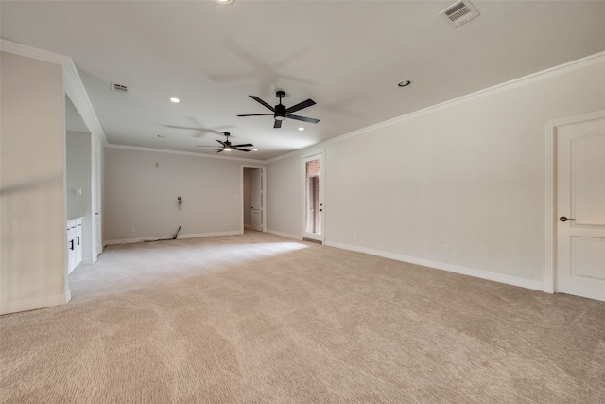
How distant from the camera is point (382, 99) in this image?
12.4 feet

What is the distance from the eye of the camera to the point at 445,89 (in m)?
3.45

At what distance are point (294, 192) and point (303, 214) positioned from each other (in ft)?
2.65

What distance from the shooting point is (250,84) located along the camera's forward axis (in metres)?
3.24

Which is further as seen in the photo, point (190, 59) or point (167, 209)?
point (167, 209)

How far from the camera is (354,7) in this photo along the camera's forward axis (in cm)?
201

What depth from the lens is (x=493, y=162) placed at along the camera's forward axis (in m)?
3.44

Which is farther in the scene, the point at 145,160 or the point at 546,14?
the point at 145,160

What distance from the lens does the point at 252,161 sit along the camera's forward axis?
8820mm

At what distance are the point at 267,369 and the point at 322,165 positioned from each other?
5.25 meters

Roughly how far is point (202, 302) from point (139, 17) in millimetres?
2838

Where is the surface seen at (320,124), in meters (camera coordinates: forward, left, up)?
(4.94, -0.38, 1.59)

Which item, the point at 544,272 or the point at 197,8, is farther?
the point at 544,272

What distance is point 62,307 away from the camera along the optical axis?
261cm

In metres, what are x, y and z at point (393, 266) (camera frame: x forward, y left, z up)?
(4.19, -1.58, -1.12)

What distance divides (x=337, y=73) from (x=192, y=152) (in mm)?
6121

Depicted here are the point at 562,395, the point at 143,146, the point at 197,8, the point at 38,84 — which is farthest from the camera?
the point at 143,146

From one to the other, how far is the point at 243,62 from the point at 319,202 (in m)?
4.56

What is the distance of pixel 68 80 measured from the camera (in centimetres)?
290

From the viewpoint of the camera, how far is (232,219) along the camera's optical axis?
8.50 m

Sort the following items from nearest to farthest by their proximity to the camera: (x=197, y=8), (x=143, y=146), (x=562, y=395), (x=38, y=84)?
(x=562, y=395) → (x=197, y=8) → (x=38, y=84) → (x=143, y=146)

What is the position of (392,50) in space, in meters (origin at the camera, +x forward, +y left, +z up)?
(2.57, -0.96, 1.61)

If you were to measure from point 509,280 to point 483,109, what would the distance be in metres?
2.43
